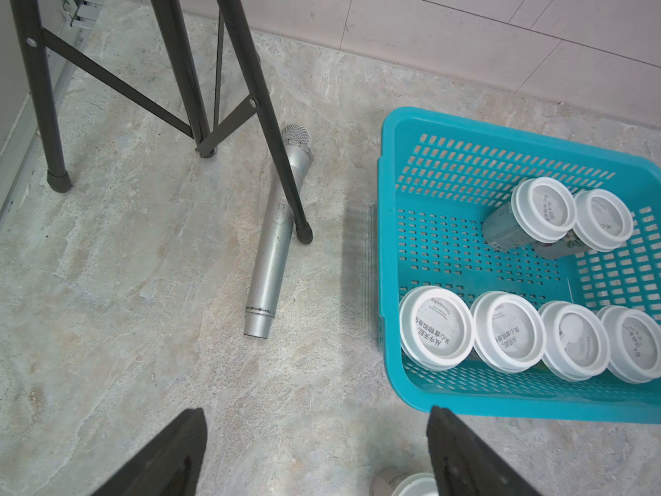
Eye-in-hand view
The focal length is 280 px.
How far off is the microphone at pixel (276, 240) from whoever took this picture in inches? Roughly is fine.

about 11 inches

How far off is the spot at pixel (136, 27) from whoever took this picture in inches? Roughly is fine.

about 15 inches

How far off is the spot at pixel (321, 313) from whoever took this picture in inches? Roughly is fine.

about 12 inches

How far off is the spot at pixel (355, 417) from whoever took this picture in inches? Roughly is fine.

about 11 inches

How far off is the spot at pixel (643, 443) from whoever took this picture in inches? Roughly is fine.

about 13 inches

